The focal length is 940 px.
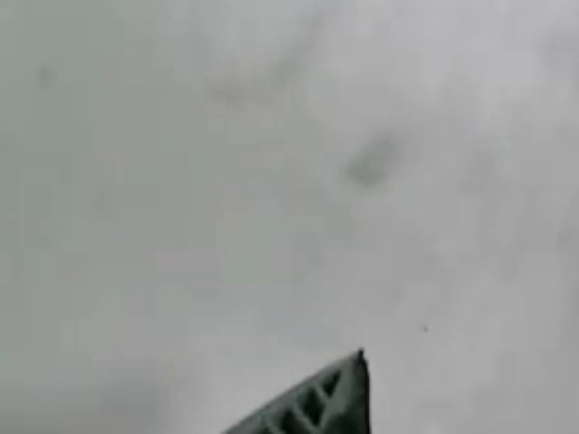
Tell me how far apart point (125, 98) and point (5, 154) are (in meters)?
0.02

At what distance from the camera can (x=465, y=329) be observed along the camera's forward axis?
0.475 feet

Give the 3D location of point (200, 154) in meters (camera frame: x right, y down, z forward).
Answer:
(-0.014, -0.010, 0.151)

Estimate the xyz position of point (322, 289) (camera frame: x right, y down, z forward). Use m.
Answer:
(0.005, 0.011, 0.148)

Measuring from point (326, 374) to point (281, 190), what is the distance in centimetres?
3.8

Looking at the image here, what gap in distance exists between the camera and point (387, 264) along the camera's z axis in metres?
0.15

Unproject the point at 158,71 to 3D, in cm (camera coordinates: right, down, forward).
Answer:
(-2.0, -2.3, 15.2)

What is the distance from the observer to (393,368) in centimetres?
14.6

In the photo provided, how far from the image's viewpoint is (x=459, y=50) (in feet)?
0.48

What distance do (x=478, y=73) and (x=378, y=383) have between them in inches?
1.99

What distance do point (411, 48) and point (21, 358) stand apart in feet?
0.26

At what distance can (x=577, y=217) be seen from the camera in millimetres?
142

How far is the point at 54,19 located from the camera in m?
0.15

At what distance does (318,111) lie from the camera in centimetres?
14.8

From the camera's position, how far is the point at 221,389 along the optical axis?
150 millimetres

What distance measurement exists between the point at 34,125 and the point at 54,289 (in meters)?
0.03

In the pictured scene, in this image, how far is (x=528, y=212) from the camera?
0.14m

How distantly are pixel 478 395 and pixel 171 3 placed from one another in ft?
0.26
